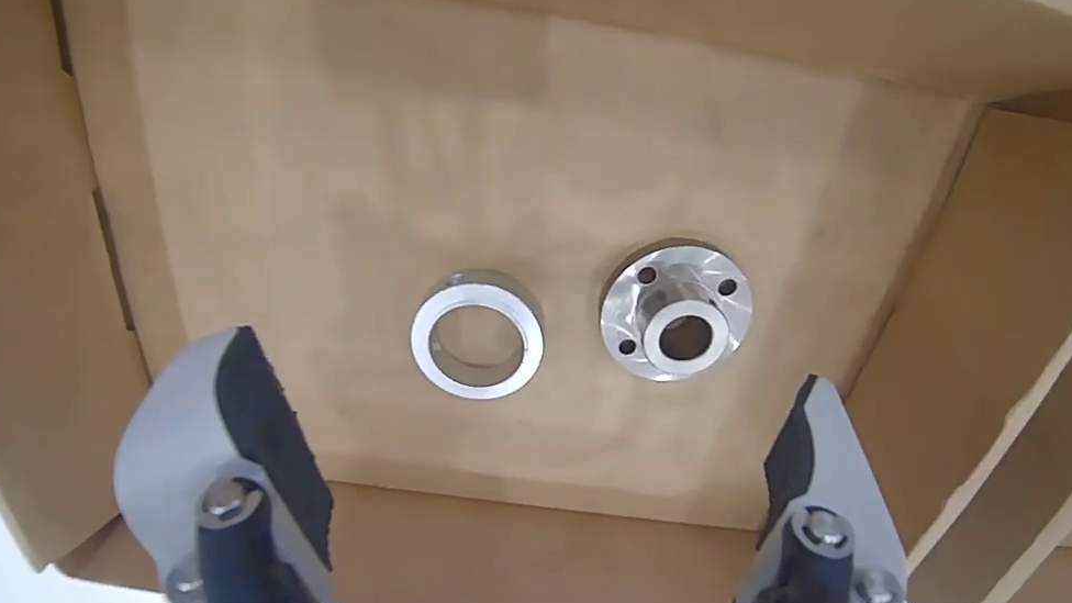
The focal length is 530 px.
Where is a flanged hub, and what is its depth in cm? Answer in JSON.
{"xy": [676, 312], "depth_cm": 17.7}
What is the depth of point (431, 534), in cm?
23.6
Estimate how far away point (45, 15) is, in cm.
14.9
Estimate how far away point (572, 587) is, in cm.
22.5
